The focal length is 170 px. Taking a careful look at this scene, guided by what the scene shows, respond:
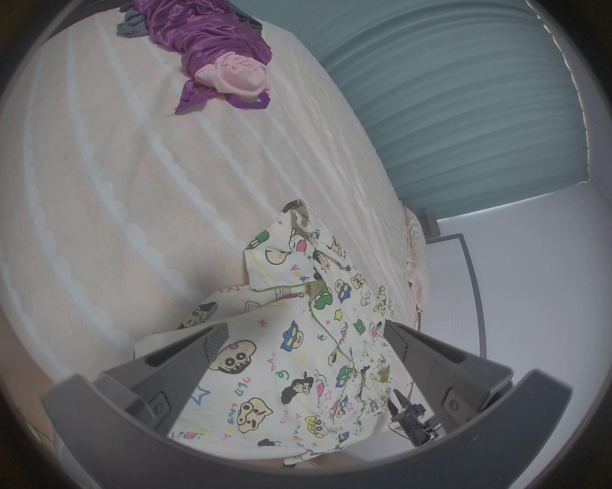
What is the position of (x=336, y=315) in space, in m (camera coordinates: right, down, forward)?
(0.055, 0.127, 0.275)

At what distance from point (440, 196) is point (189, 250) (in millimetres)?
1908

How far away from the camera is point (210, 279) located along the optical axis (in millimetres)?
158

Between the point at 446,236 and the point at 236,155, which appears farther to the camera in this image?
the point at 446,236

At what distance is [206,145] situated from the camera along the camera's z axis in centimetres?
17.7

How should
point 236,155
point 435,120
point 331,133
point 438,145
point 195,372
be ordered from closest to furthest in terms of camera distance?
point 195,372 < point 236,155 < point 331,133 < point 435,120 < point 438,145

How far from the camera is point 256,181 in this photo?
228 mm

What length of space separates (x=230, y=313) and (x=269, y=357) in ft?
0.23

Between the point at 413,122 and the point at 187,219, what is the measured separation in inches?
61.91

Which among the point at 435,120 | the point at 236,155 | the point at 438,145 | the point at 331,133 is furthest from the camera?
the point at 438,145

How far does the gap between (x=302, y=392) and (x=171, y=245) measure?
0.857 feet

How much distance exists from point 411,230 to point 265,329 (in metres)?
1.19

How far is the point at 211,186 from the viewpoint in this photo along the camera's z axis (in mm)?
177

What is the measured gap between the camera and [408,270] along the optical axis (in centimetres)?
81.2

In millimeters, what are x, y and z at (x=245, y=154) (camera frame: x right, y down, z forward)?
(-89, -135, 223)

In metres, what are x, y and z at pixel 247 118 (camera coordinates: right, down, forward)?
(-0.100, -0.219, 0.235)

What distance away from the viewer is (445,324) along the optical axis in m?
0.79

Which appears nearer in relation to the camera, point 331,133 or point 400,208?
point 331,133

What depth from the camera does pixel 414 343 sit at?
61mm

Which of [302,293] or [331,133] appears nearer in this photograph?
[302,293]

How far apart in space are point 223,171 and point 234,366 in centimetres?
23.3

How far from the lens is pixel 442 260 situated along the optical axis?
1.09 meters

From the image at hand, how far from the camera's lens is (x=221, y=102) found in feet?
0.65
